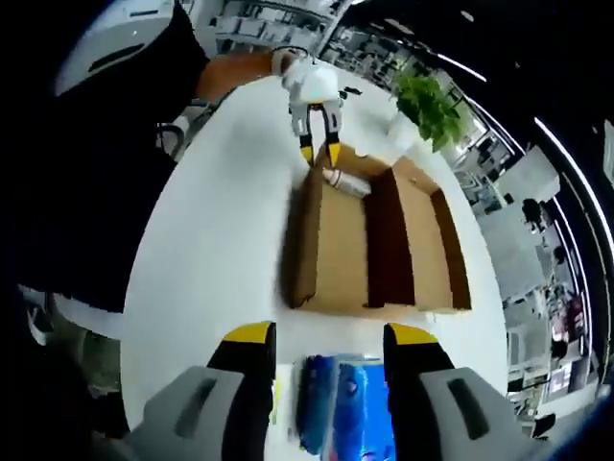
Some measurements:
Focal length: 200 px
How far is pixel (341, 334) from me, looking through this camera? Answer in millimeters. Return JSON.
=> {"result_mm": 227}
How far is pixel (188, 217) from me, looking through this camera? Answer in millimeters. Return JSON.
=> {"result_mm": 219}
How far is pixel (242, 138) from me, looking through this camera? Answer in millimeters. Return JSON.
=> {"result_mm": 300}
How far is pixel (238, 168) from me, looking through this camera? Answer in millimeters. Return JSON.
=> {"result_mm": 273}
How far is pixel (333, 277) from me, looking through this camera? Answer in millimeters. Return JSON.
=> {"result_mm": 255}
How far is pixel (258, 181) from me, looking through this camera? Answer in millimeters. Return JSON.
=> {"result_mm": 276}
